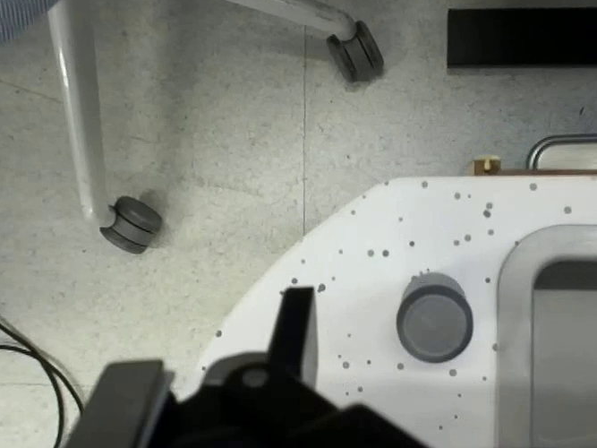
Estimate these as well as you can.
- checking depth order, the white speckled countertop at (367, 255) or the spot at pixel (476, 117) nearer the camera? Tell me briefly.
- The white speckled countertop at (367, 255), it seems.
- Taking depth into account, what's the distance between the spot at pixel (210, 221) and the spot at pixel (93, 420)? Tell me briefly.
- Roughly 0.808 m.
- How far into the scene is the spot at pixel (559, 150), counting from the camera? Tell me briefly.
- Roughly 0.396 m from the viewpoint.
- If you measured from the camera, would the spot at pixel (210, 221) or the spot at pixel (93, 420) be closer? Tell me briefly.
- The spot at pixel (93, 420).
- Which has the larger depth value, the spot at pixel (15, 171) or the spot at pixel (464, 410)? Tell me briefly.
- Probably the spot at pixel (15, 171).
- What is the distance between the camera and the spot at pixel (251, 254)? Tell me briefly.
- 0.893 m.
